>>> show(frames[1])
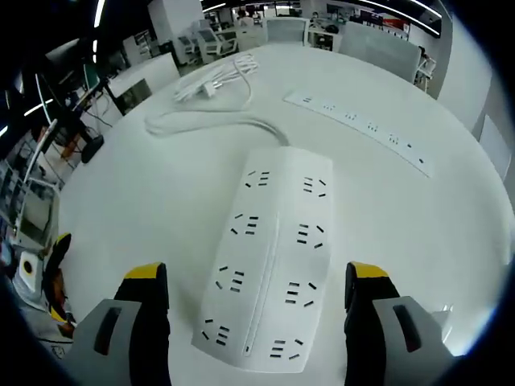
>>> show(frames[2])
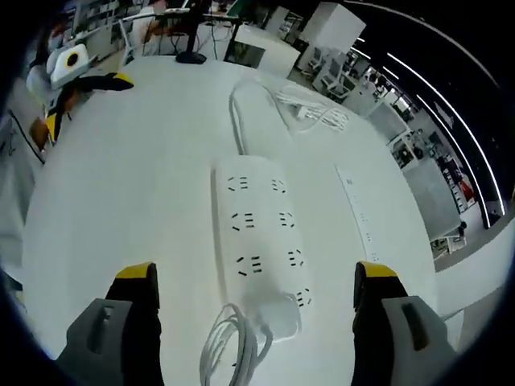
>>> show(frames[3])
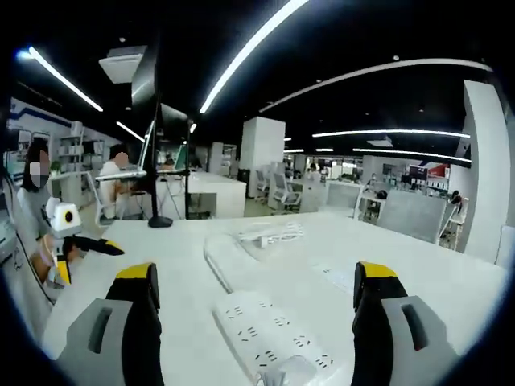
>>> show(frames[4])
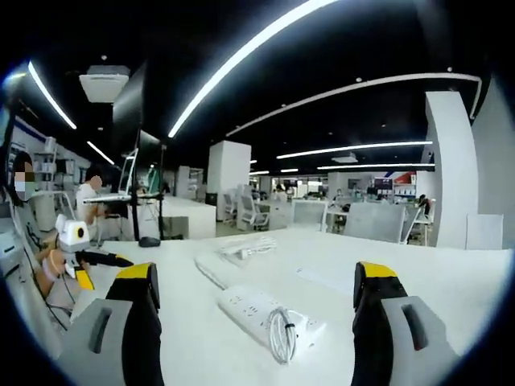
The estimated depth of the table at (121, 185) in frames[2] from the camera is 16.3 cm.
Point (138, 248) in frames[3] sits 36.5 cm from the camera.
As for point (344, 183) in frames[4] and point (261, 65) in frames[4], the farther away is point (344, 183) in frames[4].
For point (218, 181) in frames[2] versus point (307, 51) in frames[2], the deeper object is point (307, 51) in frames[2].
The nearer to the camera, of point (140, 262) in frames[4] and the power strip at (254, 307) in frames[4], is the power strip at (254, 307) in frames[4].
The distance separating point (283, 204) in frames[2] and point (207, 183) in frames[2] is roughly 9.9 cm.
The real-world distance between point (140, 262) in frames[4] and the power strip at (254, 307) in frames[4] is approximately 38.5 cm.
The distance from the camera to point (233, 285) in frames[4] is 37.2 cm.
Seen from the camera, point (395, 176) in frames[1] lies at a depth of 16.6 cm.
